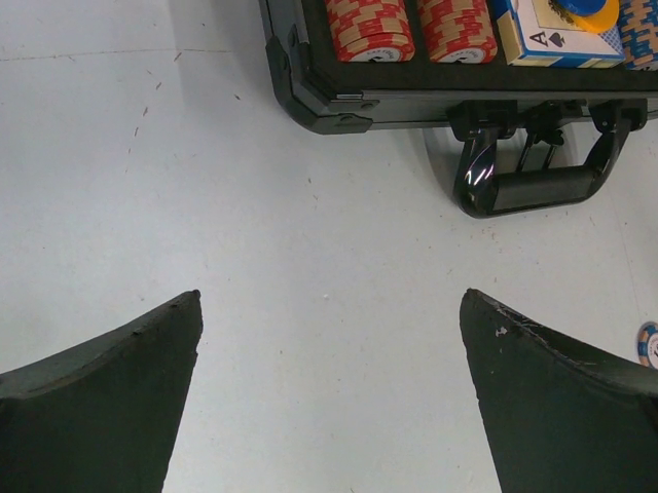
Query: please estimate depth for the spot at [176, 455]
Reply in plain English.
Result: The depth is 19.7cm.
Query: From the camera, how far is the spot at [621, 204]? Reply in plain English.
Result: About 34.3cm from the camera.
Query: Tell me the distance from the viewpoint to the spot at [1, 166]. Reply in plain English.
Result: The spot at [1, 166] sits about 18.7cm away.
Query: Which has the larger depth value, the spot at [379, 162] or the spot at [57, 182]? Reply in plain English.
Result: The spot at [379, 162] lies farther out.
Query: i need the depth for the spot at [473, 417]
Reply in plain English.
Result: Roughly 26.0cm from the viewpoint.
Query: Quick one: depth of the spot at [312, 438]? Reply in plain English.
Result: Its depth is about 22.1cm.
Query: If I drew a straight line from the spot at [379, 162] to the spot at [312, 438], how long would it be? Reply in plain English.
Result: The distance is about 15.6cm.
